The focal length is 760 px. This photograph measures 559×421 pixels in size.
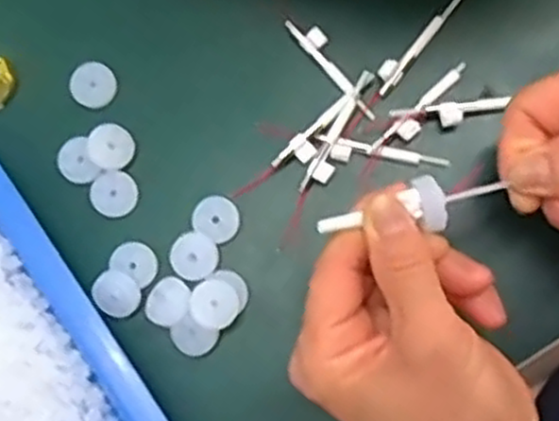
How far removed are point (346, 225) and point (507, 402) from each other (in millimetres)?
82

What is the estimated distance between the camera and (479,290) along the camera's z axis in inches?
10.78

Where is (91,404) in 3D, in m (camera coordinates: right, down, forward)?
(-0.081, 0.084, 0.328)

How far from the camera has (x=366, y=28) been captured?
0.35 meters

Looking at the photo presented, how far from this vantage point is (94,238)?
0.34 m

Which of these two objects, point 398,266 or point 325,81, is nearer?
point 398,266

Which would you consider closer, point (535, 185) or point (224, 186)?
point (535, 185)

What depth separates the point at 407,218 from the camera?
27.4cm

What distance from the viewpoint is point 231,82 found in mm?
351

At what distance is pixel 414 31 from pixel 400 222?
0.11 meters

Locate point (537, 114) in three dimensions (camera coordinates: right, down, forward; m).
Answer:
(0.096, -0.035, 0.285)

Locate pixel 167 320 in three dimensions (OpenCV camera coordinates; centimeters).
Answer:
(-4.9, 4.8, 33.0)

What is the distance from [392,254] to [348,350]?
0.04 meters

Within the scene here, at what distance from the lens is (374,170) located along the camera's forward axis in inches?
13.39

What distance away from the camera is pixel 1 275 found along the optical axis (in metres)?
0.33

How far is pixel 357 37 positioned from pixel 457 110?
0.185ft

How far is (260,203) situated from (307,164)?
0.03 meters

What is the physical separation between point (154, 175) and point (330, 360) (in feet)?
0.42

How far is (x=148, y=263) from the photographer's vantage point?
34.2cm

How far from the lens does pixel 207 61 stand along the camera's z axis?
1.156ft

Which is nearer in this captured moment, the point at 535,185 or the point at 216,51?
the point at 535,185
